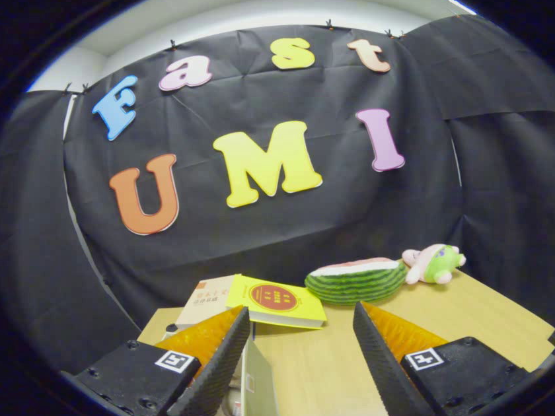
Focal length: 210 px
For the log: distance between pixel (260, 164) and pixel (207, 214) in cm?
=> 27.9 centimetres.
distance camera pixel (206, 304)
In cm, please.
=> 49.9 centimetres.
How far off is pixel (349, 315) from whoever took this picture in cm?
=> 50.0 centimetres.
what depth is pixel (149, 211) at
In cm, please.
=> 73.3 centimetres.
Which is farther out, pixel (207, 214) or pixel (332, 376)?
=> Pixel (207, 214).
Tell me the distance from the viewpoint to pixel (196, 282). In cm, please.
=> 75.0 centimetres.
